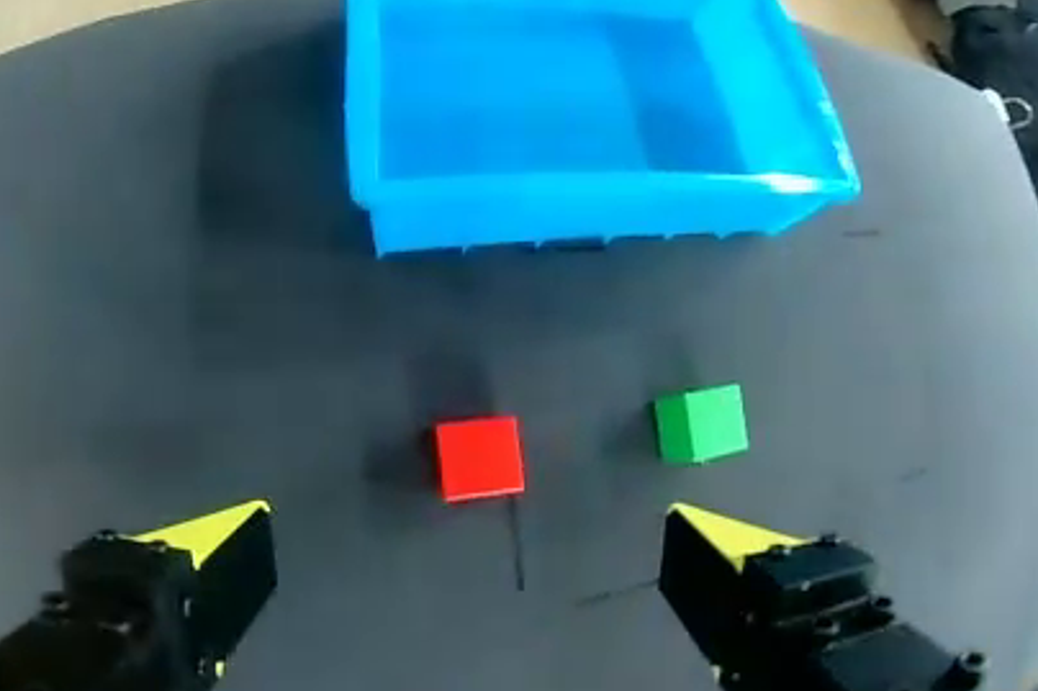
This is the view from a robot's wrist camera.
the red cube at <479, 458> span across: 3.4 cm
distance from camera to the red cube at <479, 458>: 19.5 cm
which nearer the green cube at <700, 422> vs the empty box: The green cube
